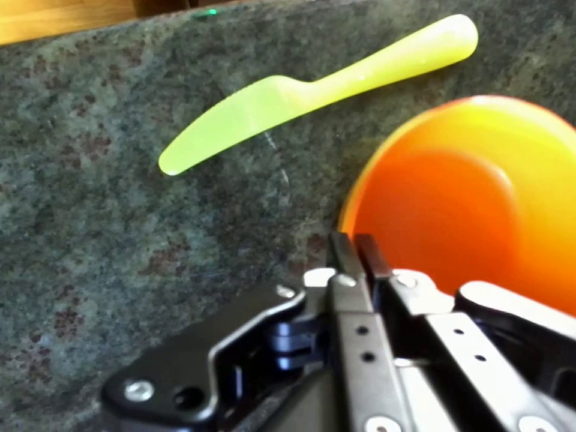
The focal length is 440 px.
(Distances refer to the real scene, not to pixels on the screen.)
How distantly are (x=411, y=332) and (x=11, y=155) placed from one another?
183mm

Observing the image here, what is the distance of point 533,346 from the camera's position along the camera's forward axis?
0.108 m

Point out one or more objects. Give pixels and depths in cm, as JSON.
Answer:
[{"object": "orange bowl", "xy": [440, 197], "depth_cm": 20.3}]

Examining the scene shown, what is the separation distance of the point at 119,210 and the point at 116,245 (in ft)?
0.054

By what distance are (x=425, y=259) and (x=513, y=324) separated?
100 millimetres

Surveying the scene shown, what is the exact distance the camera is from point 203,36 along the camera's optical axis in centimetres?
20.7

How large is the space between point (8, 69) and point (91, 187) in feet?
0.203

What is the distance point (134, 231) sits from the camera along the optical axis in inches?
8.02

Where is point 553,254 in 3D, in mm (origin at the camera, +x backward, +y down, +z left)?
(-192, 17, -113)

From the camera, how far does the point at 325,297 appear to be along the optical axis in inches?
5.02

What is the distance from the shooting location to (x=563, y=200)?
0.615ft

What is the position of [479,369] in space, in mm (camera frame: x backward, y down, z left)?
(-85, 29, -36)

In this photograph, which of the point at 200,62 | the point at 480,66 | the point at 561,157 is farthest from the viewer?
the point at 480,66

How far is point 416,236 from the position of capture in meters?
0.208

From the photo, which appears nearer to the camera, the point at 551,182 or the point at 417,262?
the point at 551,182

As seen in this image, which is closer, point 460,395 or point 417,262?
point 460,395

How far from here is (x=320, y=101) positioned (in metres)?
0.217

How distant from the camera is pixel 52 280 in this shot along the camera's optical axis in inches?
7.75
